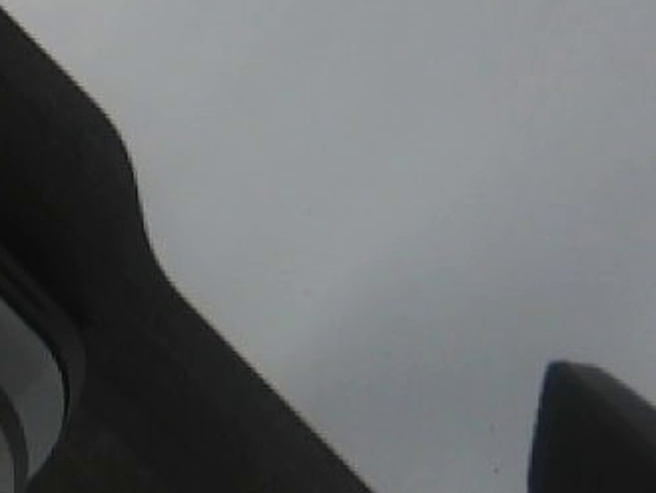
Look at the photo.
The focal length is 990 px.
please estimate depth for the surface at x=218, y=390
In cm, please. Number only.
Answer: 113.6
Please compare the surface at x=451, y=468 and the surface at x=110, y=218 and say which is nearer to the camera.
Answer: surface at x=451, y=468
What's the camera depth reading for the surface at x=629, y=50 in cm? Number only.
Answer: 35.0
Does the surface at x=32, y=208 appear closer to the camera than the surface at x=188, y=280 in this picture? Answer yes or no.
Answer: No.
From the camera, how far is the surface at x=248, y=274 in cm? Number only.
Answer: 34.5
